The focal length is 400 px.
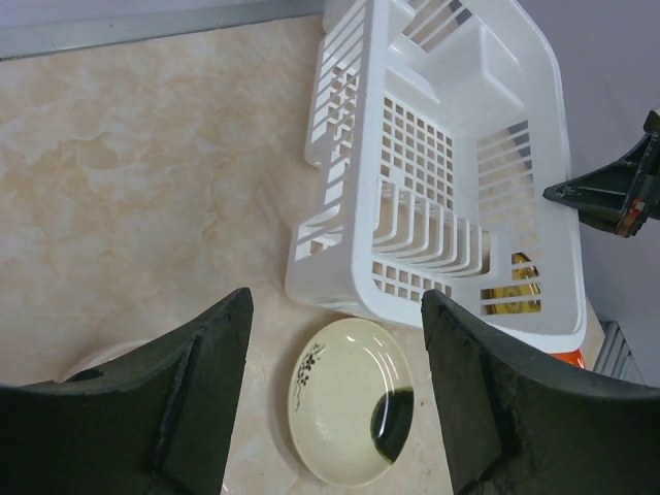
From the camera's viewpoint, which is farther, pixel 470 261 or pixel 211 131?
pixel 470 261

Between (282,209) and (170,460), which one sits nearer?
(170,460)

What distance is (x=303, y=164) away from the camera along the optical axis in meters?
0.422

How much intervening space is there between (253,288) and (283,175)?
11.9 cm

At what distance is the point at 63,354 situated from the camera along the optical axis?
0.267 metres

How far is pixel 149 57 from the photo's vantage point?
1.136 feet

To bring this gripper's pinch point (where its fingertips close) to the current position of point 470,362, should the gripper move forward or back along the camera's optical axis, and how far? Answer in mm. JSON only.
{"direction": "back", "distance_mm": 53}

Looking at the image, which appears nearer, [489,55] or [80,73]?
[80,73]

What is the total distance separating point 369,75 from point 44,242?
25.7 centimetres

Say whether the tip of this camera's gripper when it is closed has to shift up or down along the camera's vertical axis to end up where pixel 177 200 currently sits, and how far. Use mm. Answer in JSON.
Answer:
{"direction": "up", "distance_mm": 59}

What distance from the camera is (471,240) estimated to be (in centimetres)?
50.0

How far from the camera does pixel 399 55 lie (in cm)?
51.5

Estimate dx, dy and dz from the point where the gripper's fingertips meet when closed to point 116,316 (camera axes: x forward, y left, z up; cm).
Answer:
(14.1, 16.0, -3.0)

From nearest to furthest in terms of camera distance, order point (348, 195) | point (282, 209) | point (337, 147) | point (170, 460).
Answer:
point (170, 460) < point (348, 195) < point (337, 147) < point (282, 209)

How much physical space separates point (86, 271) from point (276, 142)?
21.1cm

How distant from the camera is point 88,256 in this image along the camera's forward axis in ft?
0.943

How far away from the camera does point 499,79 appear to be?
501 mm

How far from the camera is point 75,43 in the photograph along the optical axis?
0.318 m

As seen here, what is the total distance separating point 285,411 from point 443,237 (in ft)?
0.863

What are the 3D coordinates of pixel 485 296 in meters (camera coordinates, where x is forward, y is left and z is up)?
(0.469, -0.175, -0.056)

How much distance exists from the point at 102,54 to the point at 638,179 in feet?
1.687

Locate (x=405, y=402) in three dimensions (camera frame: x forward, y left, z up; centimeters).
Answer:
(42.3, -7.4, -16.3)

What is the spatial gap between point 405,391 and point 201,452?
0.363 m

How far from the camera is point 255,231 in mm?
372

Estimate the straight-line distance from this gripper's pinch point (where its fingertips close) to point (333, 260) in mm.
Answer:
136

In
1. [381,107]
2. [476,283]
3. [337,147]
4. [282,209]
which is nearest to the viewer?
[381,107]

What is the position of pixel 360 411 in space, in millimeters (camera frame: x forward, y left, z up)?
(394, -25, -160)
